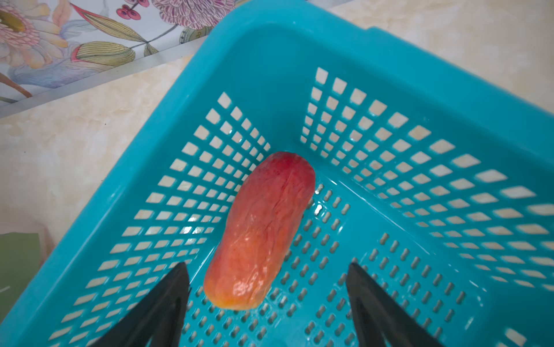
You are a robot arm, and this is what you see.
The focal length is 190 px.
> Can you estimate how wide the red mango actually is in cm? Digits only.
4.8
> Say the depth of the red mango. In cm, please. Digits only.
12.9
